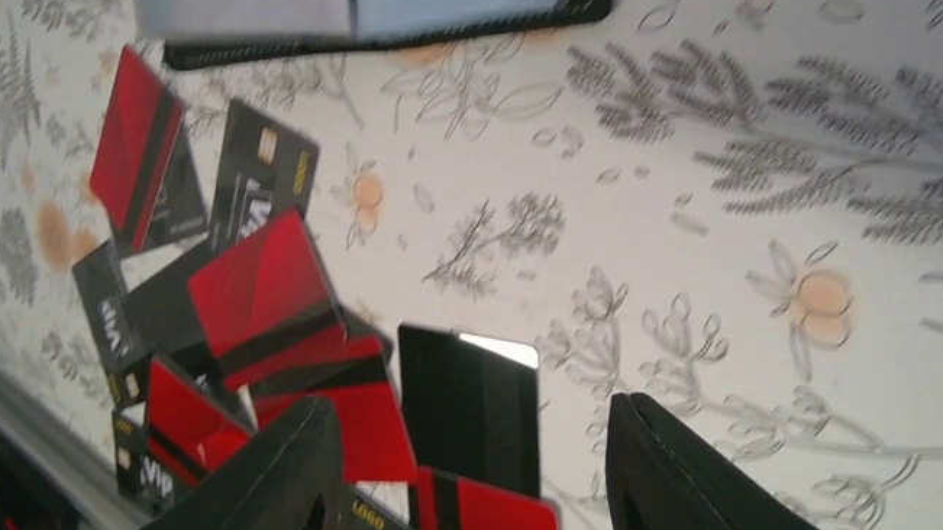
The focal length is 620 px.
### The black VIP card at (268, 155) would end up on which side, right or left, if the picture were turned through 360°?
Left

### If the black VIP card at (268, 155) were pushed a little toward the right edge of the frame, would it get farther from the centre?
No

